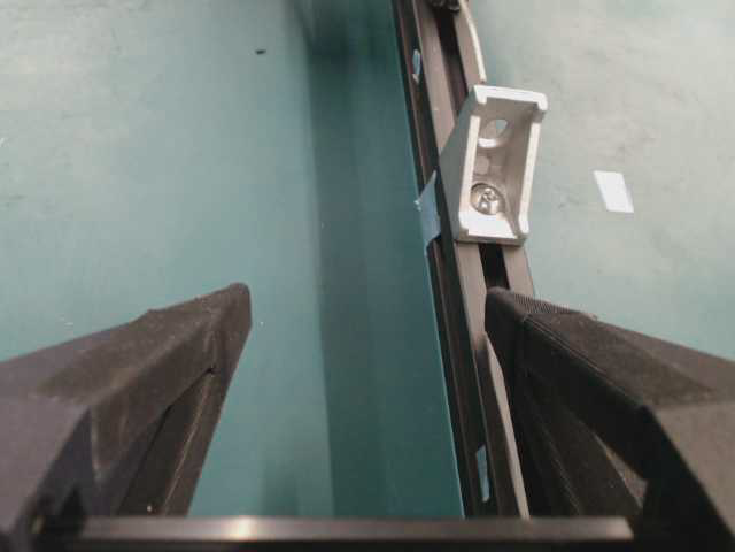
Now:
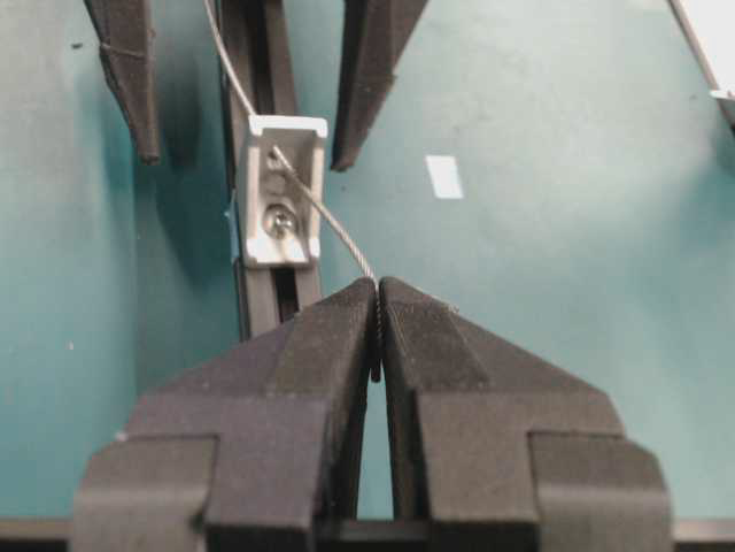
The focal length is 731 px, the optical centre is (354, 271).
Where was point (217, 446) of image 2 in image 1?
moved
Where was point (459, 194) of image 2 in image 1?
[630, 209]
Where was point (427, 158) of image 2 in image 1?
[595, 172]
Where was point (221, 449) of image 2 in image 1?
moved
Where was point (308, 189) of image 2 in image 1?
[520, 165]
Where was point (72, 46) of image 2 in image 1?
[257, 52]
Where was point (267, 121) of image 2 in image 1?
[490, 90]
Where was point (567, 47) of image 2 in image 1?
[722, 81]
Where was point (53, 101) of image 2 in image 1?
[238, 97]
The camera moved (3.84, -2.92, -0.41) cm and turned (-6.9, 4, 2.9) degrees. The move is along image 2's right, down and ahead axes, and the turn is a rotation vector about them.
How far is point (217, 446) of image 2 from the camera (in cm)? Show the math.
Same point in image 1: it moved, so can't triangulate
Estimated depth ≈ 6.1 cm
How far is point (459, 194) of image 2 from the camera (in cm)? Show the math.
Same point in image 1: (630, 209)
Lens distortion: small
Corrected for the turn = (630, 209) rotated by (6.9, -4, -2.9) degrees = (572, 109)
Shift in x = 572 - 459 = 113 px
Pixels from centre = 572 - 354 = 218 px
Depth = (focal length * move right - pixels from centre * move ahead) / shift = (731 * 3.84 - 218 * (-0.41)) / 113 = (2807.04 - (-89.38)) / 113 = 2896.42 / 113 = 25.6 cm
